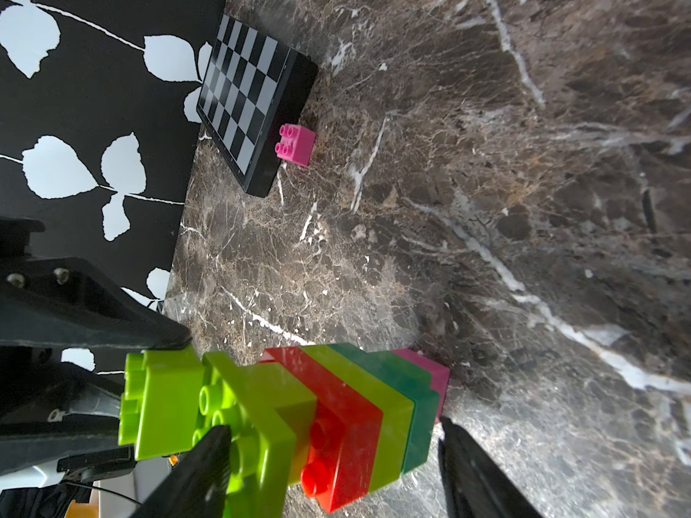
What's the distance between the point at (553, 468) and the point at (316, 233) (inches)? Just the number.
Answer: 8.5
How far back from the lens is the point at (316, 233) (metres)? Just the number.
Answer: 0.284
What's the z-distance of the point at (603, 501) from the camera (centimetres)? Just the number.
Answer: 12.8
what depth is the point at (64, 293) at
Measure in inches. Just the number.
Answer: 5.3
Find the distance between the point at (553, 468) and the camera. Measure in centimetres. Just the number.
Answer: 14.1
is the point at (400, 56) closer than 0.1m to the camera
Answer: Nope
